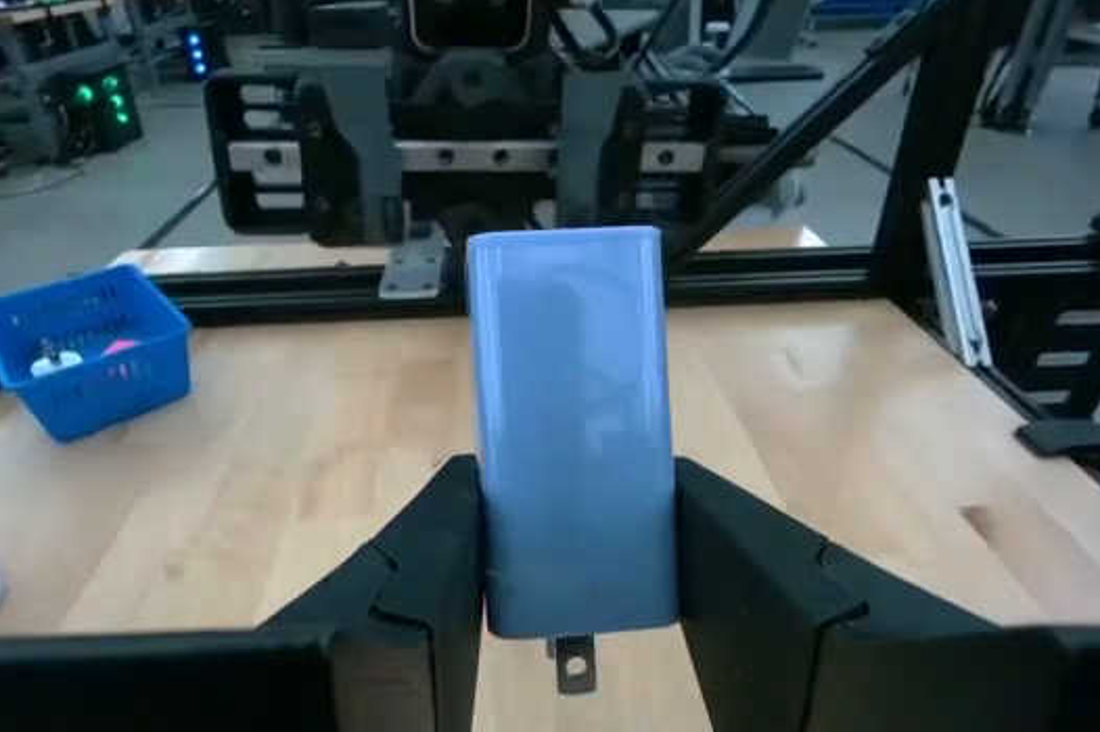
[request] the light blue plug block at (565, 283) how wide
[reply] It measures about 25 mm.
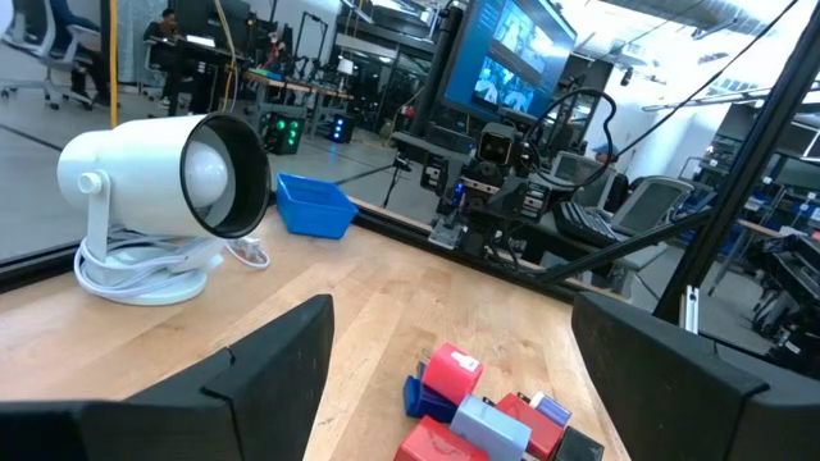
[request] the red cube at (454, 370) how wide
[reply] It measures about 40 mm.
